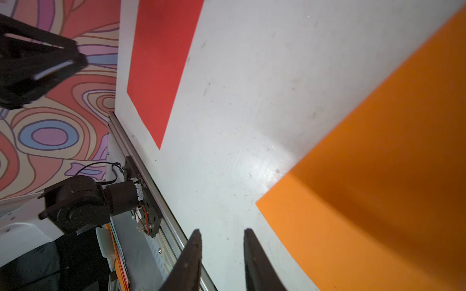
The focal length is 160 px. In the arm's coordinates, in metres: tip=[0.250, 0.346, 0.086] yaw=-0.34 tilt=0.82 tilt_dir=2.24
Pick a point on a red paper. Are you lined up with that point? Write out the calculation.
Red paper: pixel (167, 18)
Spot straight below the gripper: (280, 201)
Offset right in the picture ≈ -0.191 m
Offset up in the picture ≈ 0.228 m
Picture right, in the arm's axes = (cos(yaw), sin(yaw)) = (cos(-0.34), sin(-0.34)) = (0.943, -0.333)
Picture up, in the arm's axes = (-sin(yaw), cos(yaw)) = (0.333, 0.943)
Move = offset right × picture right + offset up × picture up = -0.191 × (0.943, -0.333) + 0.228 × (0.333, 0.943) = (-0.104, 0.279) m
Goal = tip + move = (0.250, 0.346) + (-0.104, 0.279) = (0.146, 0.625) m
Distance to move = √((-0.104)² + 0.279²) = 0.298 m
Lined up (within 0.02 m)? 0.298 ≥ 0.02, so no
